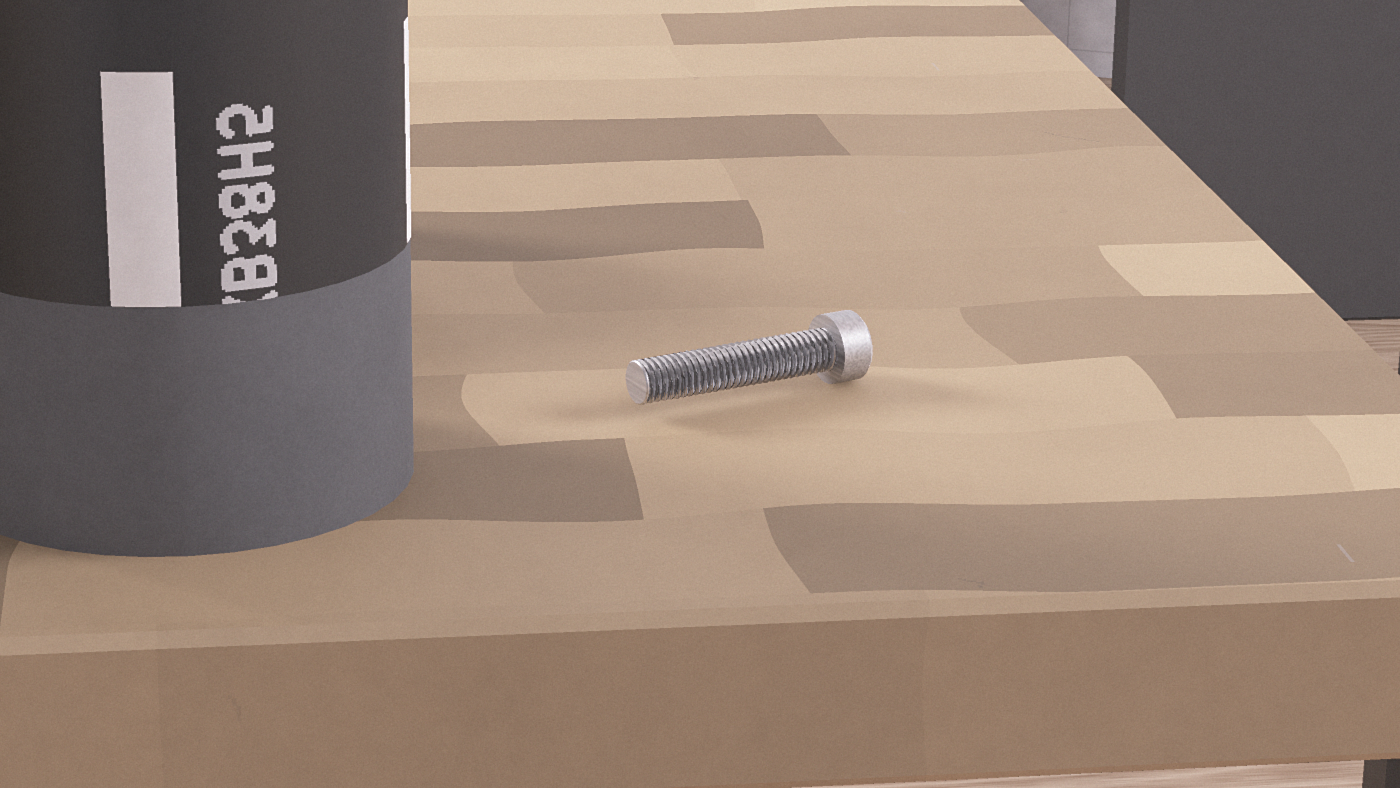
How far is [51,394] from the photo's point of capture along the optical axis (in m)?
0.52

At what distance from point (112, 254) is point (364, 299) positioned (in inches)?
1.64

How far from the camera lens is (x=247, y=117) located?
1.652ft

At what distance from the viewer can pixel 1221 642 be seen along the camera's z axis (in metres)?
0.52

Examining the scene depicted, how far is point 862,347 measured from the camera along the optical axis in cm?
59.8

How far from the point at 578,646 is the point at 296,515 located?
0.05 meters

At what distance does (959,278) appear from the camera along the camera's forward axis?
2.175 feet

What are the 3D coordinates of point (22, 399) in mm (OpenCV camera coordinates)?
(-103, 1, 519)

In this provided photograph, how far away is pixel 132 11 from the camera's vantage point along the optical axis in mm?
494

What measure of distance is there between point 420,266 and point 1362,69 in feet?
7.52

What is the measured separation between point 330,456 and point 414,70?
297 mm

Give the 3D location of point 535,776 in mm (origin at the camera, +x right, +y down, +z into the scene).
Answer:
(-24, 57, 510)

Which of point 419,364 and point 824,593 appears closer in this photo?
point 824,593

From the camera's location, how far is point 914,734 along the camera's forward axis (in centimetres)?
51.6

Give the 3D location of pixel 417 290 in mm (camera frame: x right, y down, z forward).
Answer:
(-54, -20, 651)

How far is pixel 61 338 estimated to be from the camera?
51.2 centimetres

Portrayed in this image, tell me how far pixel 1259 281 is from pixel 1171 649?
0.16 meters

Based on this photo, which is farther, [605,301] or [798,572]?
[605,301]

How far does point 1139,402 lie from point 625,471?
0.316 feet

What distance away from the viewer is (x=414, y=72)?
0.81 meters
